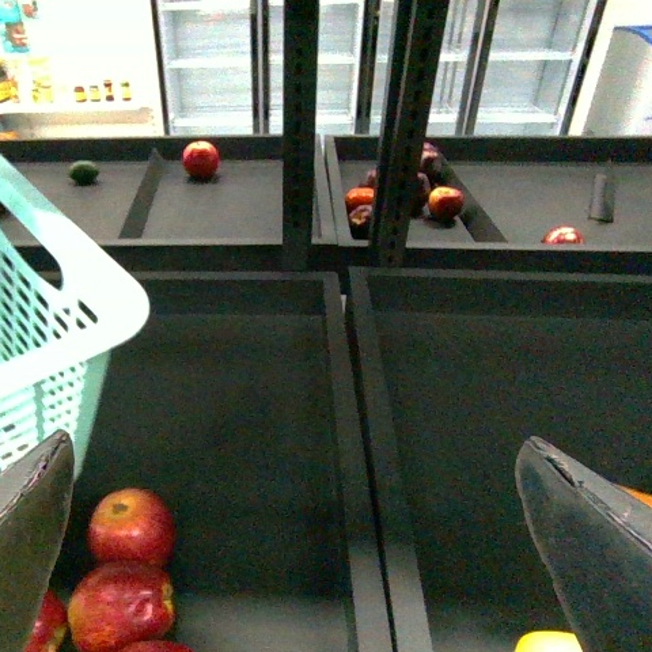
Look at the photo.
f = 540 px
Prompt: Q: in the end effector's frame, how should the end effector translate to align with the red apple near x=121, y=605?
[1] right 11 cm / down 34 cm
[2] left 11 cm / down 34 cm
[3] left 11 cm / up 34 cm
[4] right 11 cm / up 34 cm
Response: [2]

Prompt: Given the gripper's current pointing direction, how far ahead of the fingertips is the red apple near x=121, y=605?
[1] 13 cm
[2] 19 cm
Response: [2]

